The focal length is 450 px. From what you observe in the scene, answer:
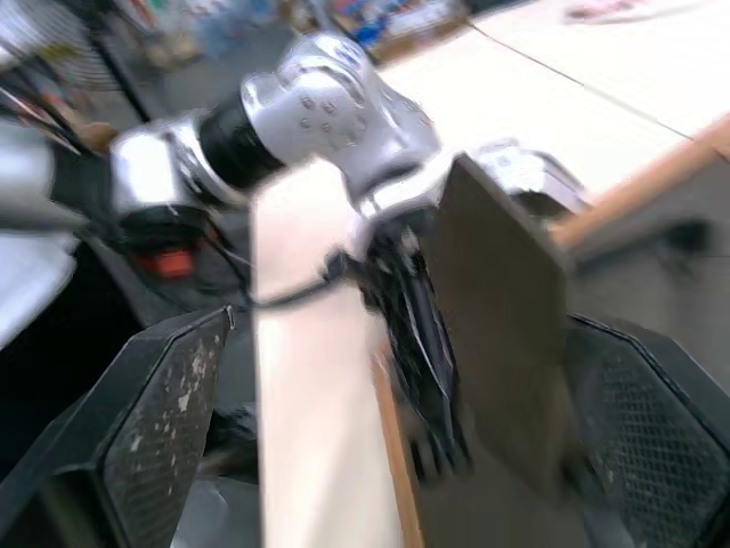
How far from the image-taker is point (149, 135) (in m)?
0.292

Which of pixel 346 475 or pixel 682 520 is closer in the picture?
pixel 682 520

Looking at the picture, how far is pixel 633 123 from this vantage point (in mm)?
381

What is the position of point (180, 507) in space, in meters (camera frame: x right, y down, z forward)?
(-0.029, 0.038, 0.073)

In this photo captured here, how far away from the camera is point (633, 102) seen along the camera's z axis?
403 mm

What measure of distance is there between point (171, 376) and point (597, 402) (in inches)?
2.93

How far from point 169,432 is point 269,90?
0.221m

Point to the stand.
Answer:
(496, 341)

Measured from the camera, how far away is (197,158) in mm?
279

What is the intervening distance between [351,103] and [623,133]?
26.7 centimetres

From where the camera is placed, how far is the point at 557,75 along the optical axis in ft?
1.585

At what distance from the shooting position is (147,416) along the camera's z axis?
0.211 ft

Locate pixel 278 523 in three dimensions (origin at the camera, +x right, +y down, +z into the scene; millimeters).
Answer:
(-44, 138, 246)

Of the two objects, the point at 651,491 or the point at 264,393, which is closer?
the point at 651,491

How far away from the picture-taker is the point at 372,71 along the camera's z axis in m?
0.255

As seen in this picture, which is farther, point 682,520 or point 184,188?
point 184,188

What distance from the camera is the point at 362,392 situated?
283 mm

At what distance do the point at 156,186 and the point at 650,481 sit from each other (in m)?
0.289
